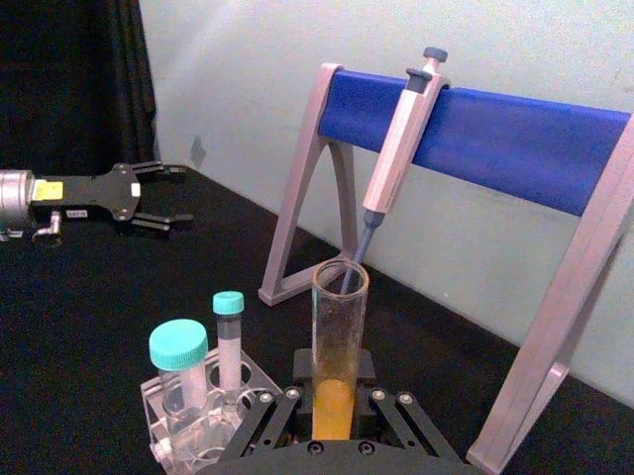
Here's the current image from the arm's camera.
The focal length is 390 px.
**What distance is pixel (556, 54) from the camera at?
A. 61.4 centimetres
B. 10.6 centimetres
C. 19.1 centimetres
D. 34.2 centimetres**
D.

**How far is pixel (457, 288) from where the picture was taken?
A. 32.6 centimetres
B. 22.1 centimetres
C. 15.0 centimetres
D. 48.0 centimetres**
D.

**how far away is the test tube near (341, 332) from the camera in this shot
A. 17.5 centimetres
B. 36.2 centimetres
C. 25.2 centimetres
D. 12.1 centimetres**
D.

